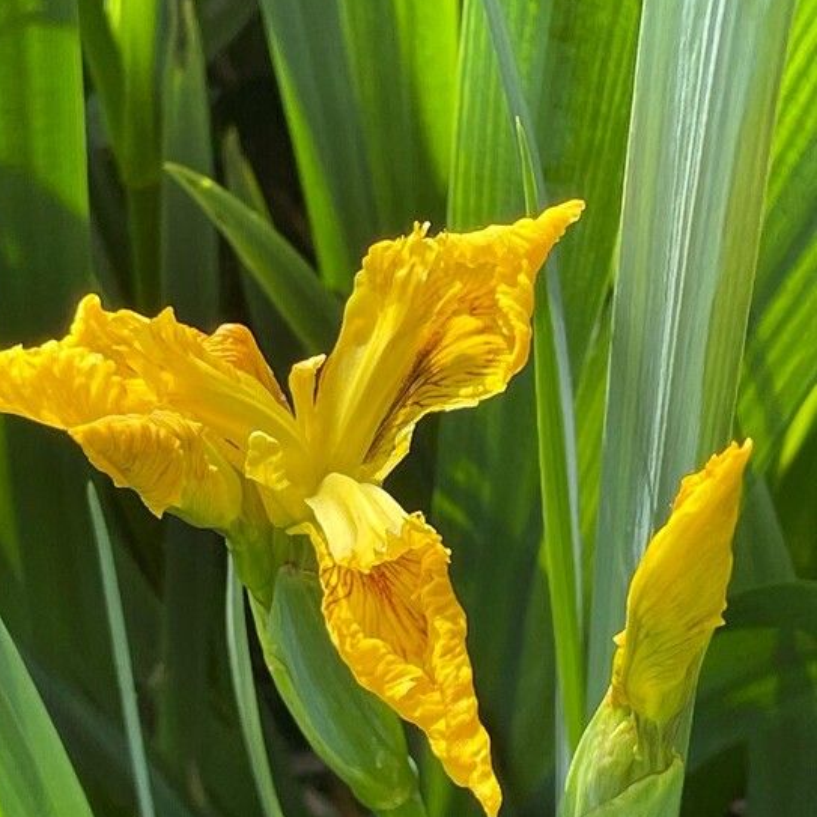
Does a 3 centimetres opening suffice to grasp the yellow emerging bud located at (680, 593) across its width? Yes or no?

yes

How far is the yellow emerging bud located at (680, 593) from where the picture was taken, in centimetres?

Approximately 34.9 centimetres.

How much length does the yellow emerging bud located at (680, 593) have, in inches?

I'd say 1.9 inches.

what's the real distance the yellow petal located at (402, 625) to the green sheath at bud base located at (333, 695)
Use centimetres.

The distance is about 3.3 centimetres.

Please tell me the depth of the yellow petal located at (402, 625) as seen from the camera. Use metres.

The yellow petal located at (402, 625) sits about 0.365 metres away.

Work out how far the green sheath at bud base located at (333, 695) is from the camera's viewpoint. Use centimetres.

It's 39.0 centimetres away.

